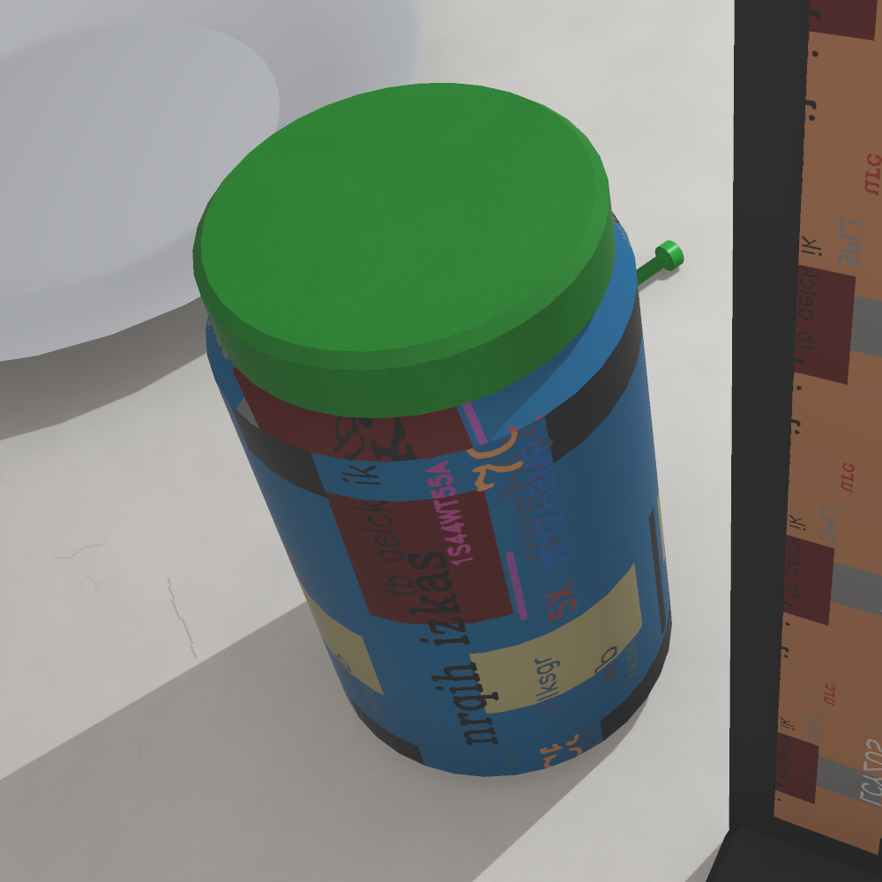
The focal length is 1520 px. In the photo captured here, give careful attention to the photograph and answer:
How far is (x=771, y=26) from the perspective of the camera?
0.569ft

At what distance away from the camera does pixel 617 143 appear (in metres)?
0.453

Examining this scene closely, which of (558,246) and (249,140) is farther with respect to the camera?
(249,140)

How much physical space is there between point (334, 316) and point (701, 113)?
253 mm

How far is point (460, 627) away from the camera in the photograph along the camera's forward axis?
10.81 inches

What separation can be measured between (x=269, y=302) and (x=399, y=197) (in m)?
0.030

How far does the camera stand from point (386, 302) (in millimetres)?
234

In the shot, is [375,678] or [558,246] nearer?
[558,246]

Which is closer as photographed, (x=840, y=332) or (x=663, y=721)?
(x=840, y=332)

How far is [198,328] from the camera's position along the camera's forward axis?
0.432 meters

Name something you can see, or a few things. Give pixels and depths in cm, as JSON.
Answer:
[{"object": "jar", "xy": [448, 416], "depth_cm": 23.8}]

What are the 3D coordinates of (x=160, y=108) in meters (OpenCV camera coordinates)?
(-0.092, -0.110, 0.499)

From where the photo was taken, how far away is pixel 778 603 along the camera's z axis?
24.3 centimetres

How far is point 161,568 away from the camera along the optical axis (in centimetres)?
37.6

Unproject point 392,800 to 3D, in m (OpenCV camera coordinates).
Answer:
(-0.010, 0.077, 0.323)

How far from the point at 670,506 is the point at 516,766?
0.266 feet

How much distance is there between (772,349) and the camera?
20.7cm

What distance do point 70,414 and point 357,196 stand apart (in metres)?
0.190
